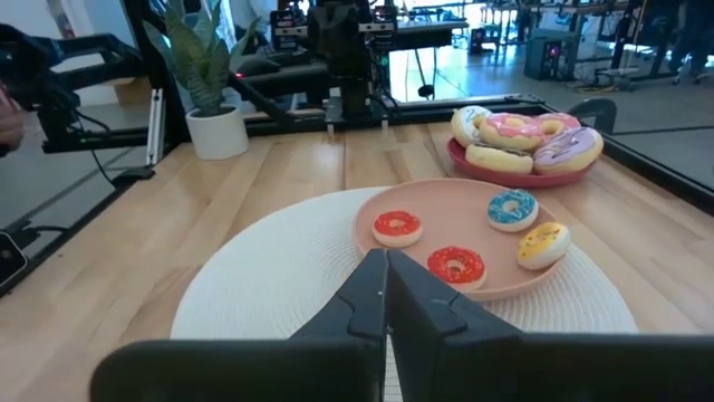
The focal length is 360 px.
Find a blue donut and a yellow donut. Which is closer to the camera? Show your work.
Blue donut: pixel (504, 216), depth: about 35.9 cm
Yellow donut: pixel (507, 161), depth: about 43.4 cm
Depths: 35.9 < 43.4
Answer: blue donut
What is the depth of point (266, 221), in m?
0.425
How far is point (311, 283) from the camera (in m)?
0.327
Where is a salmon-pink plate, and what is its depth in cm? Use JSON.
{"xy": [447, 201], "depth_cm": 41.7}
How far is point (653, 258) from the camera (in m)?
0.327
